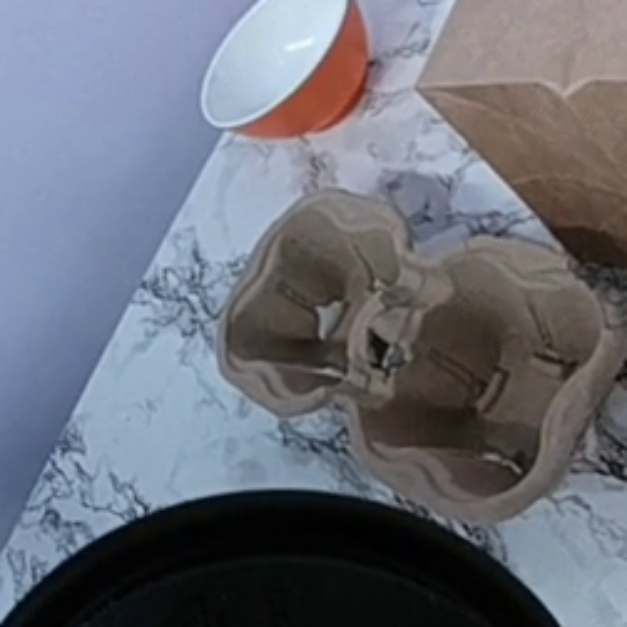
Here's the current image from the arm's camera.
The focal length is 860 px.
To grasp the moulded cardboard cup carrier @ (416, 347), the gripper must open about 97 mm.
